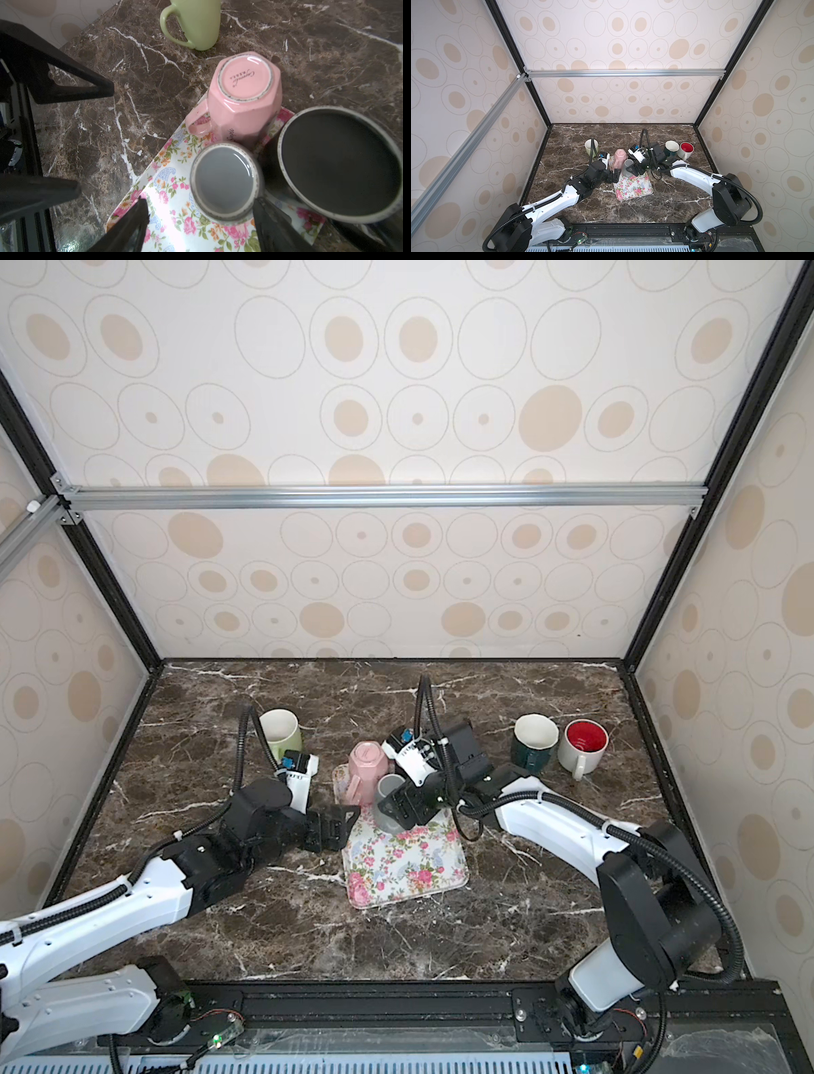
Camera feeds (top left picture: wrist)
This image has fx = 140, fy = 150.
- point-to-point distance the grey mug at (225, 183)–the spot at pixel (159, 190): 0.15m
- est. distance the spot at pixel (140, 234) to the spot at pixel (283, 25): 0.37m
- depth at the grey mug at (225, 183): 0.11m
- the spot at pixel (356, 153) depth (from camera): 0.10m
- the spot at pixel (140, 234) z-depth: 0.08m
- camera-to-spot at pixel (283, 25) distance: 0.27m
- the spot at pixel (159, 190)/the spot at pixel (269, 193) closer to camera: The spot at pixel (269, 193)
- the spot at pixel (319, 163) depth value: 0.11m
